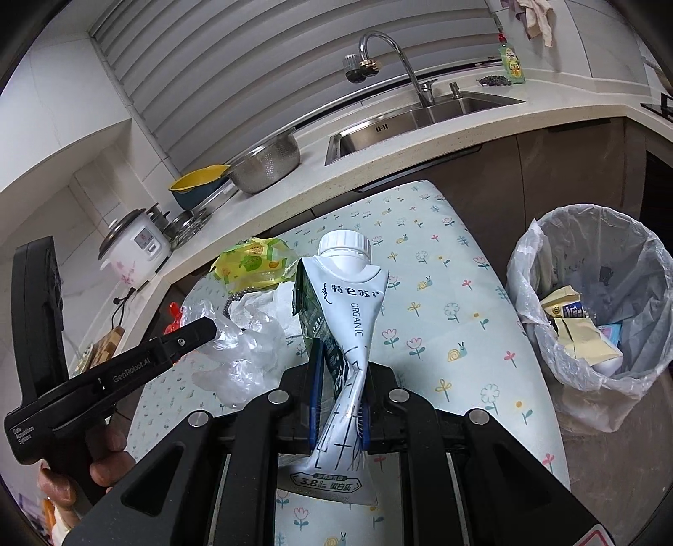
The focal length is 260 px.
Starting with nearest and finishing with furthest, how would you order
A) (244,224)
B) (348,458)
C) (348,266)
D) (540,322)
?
(348,458)
(348,266)
(540,322)
(244,224)

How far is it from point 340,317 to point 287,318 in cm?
25.6

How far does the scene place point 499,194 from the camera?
0.511 m

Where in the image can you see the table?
[462,357]

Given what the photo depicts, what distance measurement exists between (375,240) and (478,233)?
1.205 ft

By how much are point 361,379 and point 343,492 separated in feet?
0.138

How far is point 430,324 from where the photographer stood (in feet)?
0.800

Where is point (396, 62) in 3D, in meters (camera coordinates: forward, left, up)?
(0.748, -0.232, 0.880)

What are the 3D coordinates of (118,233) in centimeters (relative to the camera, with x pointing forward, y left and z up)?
(60.9, 70.8, 15.8)

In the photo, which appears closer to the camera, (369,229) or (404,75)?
(369,229)

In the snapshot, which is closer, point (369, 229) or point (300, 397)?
point (300, 397)

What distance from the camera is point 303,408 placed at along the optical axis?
7.4cm

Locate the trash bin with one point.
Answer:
(588, 294)

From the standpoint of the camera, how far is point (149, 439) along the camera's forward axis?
1.009ft

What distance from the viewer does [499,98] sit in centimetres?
51.3

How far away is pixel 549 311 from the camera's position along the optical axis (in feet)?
1.005

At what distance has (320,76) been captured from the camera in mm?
793

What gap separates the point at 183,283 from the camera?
69.4cm

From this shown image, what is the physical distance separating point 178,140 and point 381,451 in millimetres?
1358

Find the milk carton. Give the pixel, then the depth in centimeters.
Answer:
(349, 310), 10.0 centimeters
